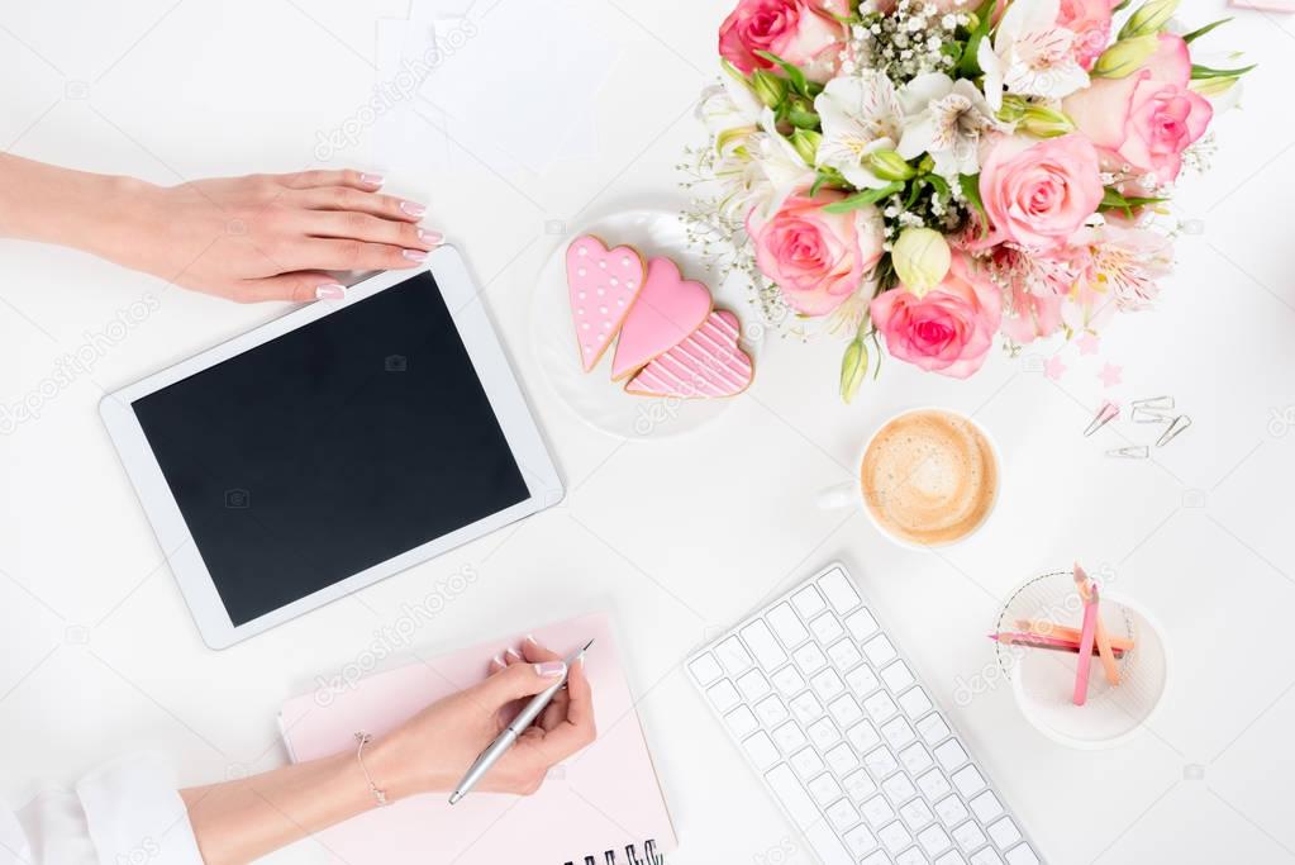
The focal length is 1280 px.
How wide should I open the fingers to get around the digital tablet? 17.3 centimeters
Which of these two is the bigger thing: the digital tablet, the silver pen? The digital tablet
Is the white saucer more than 9 centimeters in width? (Y/N) Y
Would you say the silver pen is wider than 2 centimeters? (Y/N) N
Do you know how wide the pencil holder is? 9.5 centimeters
